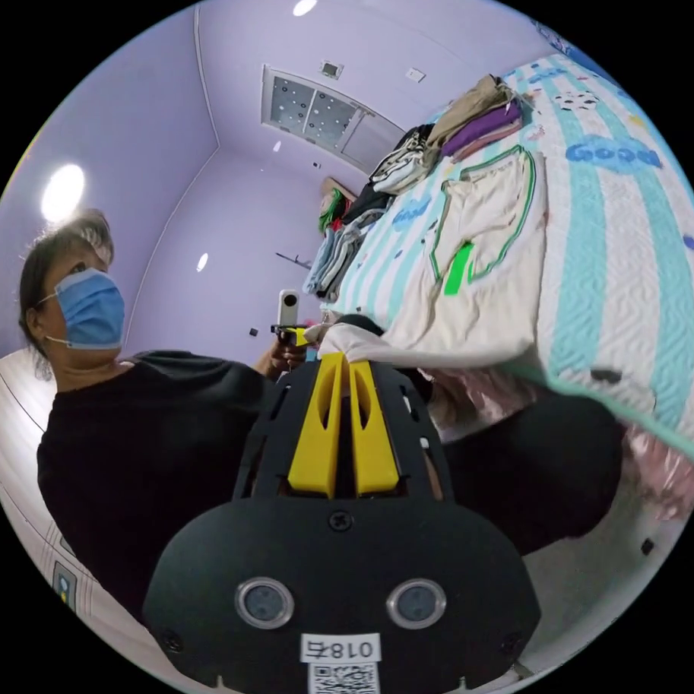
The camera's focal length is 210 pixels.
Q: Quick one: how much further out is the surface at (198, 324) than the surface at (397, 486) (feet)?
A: 8.4
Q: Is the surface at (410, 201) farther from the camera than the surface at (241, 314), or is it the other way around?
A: surface at (241, 314)
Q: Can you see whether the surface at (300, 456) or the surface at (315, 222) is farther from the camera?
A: surface at (315, 222)
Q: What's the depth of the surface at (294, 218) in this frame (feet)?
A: 9.0
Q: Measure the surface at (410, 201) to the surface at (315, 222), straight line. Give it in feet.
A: 8.4
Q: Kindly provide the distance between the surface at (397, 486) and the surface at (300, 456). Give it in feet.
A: 0.1
